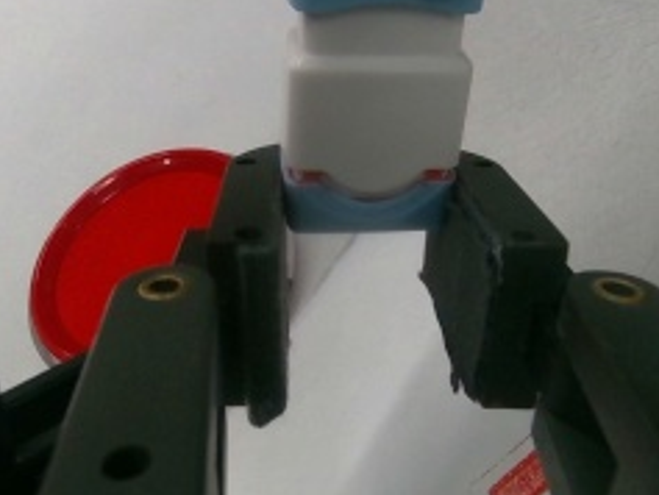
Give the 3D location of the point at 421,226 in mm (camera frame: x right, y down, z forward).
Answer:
(16, -4, 109)

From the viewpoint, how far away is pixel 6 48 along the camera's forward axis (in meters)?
0.284

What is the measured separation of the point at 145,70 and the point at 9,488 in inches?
8.27

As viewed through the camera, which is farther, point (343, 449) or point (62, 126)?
point (62, 126)

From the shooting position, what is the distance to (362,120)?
0.318 ft

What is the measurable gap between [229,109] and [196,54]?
0.041 metres

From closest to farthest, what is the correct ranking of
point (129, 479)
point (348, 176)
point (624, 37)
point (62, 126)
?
1. point (129, 479)
2. point (348, 176)
3. point (624, 37)
4. point (62, 126)

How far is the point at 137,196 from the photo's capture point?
184 millimetres

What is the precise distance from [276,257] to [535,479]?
0.260ft

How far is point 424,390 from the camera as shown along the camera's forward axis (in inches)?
5.50

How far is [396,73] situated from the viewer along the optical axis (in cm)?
9.3

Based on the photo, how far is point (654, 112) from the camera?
16.8 centimetres

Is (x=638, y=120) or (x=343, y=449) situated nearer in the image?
(x=343, y=449)

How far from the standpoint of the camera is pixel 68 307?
167 millimetres

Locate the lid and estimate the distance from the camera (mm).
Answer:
(123, 248), 173 mm

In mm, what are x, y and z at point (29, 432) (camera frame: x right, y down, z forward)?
(-35, 22, 69)

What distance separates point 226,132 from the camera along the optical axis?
20.9 cm

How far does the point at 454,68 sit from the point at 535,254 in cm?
3.2
